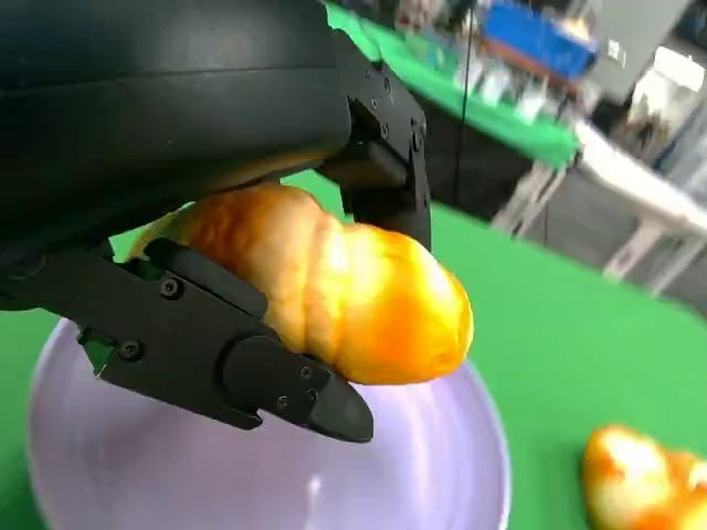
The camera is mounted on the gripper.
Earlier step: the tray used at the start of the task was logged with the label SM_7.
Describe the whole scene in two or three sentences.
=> A black robotic gripper holds a golden-brown bread roll above a pale purple plate on a green surface. Another similar golden-brown item sits at the lower right. The background is blurry, with another green surface holding assorted items, including something blue.
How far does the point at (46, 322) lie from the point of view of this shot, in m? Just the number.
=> 0.190
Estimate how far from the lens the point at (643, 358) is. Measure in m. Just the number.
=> 0.402
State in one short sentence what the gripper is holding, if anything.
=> The gripper is holding a golden-brown bread roll.
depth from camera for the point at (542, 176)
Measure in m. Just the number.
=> 0.940
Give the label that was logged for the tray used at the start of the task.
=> SM_7
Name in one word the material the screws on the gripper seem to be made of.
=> Metal
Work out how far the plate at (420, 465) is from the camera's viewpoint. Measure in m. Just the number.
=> 0.202
